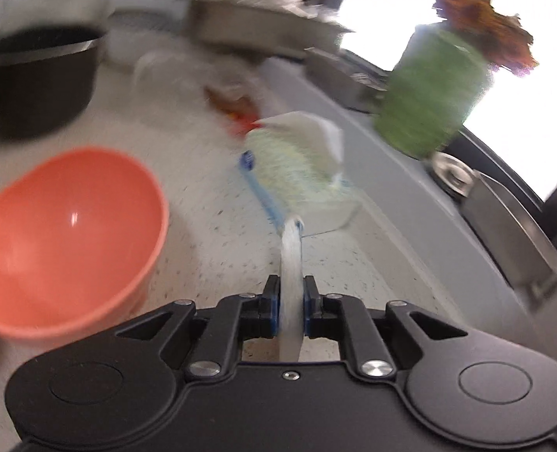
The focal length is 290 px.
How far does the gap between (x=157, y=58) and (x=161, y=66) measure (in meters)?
0.015

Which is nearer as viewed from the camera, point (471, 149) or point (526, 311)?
point (526, 311)

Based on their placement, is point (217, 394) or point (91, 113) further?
point (91, 113)

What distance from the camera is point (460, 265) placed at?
251 millimetres

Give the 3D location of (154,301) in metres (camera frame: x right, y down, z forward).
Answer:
(-0.094, 0.058, 0.201)

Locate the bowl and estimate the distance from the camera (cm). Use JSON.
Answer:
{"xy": [68, 234], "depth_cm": 18.9}

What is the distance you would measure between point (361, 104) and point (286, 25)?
217mm

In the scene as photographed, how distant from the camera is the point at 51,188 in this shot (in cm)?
17.4

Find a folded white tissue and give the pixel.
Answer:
(289, 265)

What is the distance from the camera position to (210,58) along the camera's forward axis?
398 millimetres

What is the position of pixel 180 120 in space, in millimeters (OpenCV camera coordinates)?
(-140, -149, 380)

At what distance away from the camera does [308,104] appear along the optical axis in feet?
1.236

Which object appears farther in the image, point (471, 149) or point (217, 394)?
point (471, 149)

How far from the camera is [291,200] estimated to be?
281 millimetres

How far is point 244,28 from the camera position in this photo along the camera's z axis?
0.400 m

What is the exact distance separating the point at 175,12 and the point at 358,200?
2.254 feet

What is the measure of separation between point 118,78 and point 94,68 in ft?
0.562

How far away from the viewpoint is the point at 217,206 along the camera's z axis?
0.301 metres

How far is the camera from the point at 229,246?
0.877ft
